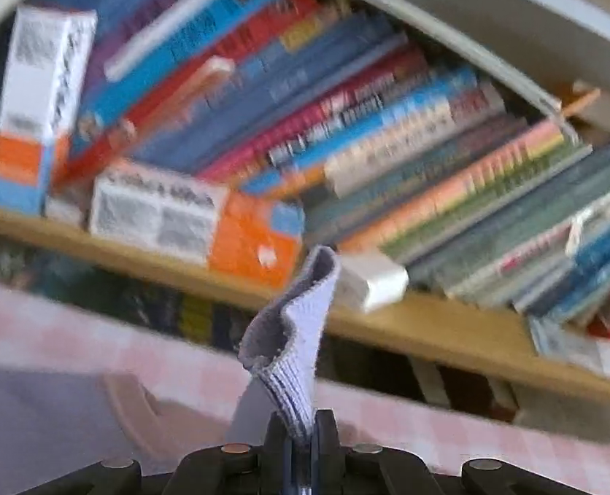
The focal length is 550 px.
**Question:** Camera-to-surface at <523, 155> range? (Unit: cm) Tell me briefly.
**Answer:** Around 38.7 cm.

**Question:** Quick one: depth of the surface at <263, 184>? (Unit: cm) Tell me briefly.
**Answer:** About 39.8 cm.

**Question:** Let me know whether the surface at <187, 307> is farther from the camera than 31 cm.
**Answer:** yes

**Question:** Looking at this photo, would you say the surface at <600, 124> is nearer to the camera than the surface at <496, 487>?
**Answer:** no

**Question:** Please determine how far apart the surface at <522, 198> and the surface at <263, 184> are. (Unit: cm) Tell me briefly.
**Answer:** It's about 19.8 cm.

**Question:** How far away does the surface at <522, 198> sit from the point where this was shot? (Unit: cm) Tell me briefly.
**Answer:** 39.7 cm.

